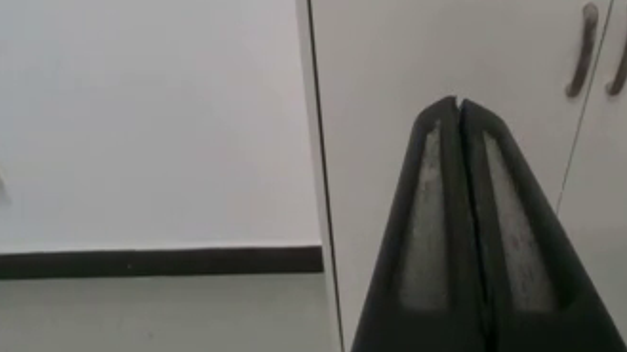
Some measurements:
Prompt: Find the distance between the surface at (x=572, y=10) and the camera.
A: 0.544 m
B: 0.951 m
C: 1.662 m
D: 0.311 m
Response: A

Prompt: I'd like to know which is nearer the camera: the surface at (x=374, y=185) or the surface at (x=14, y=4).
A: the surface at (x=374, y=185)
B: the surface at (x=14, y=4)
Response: A

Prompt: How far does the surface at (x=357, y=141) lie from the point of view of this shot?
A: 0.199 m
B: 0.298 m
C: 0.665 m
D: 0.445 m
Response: C

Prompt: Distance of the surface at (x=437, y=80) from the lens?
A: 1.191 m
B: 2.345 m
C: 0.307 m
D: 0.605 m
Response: D

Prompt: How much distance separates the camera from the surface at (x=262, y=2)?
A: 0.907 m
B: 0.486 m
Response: A

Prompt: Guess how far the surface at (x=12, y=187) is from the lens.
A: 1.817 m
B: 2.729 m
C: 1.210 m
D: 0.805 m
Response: C

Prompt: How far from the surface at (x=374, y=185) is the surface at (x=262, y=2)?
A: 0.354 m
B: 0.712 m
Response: A

